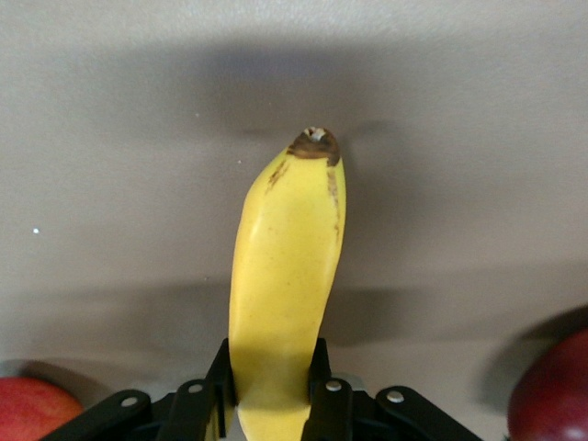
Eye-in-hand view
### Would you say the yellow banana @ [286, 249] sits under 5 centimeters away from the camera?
No.

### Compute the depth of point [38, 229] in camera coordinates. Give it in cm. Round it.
About 15 centimeters.

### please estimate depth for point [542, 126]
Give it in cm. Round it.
About 12 centimeters.

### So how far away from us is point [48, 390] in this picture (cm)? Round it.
About 18 centimeters.

